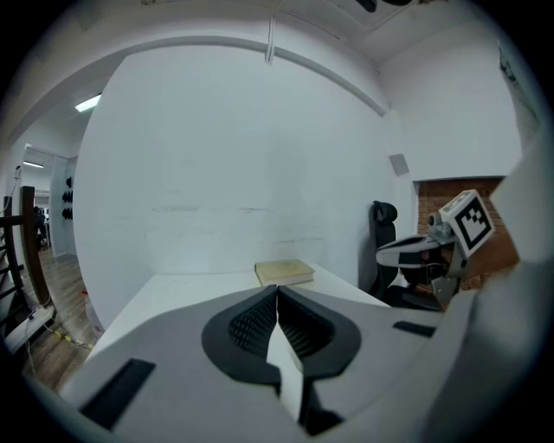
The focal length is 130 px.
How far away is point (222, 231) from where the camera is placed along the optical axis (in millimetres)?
530

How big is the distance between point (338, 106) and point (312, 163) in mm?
606

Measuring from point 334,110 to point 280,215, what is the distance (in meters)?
0.861

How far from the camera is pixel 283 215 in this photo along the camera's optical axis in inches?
24.54

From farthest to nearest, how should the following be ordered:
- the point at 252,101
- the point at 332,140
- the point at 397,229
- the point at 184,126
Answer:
the point at 397,229
the point at 332,140
the point at 252,101
the point at 184,126

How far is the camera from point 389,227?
0.855 meters

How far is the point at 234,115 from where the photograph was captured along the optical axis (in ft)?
1.648

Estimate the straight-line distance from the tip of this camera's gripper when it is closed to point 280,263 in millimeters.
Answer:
505

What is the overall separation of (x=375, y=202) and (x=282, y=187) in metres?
0.702

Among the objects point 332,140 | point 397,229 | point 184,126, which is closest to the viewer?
point 184,126

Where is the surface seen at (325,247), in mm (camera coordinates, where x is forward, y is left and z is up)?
(733, -286, -148)

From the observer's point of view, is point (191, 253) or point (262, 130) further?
point (262, 130)

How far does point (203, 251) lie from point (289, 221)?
0.414 m

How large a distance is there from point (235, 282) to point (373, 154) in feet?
4.395

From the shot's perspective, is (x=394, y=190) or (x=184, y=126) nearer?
(x=184, y=126)

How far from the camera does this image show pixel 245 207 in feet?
1.828

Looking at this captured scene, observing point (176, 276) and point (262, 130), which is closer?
point (176, 276)

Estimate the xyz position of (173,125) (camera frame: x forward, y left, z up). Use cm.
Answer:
(41.1, 46.3, 43.5)

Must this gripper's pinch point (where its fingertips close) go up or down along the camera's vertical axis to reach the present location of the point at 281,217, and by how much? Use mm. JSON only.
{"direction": "up", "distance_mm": 74}

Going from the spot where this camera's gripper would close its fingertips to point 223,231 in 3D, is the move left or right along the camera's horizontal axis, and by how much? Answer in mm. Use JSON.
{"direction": "left", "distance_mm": 235}

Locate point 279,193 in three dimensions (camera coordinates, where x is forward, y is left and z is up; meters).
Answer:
(0.608, -0.010, 0.135)

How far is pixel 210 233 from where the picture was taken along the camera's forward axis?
0.513 m

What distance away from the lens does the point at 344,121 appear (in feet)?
2.468

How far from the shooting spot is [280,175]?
0.605m

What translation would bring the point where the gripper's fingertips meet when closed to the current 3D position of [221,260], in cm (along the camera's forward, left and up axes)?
(42.5, 25.3, -11.8)

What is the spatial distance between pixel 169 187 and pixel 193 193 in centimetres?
11.0

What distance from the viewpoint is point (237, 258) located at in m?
0.559
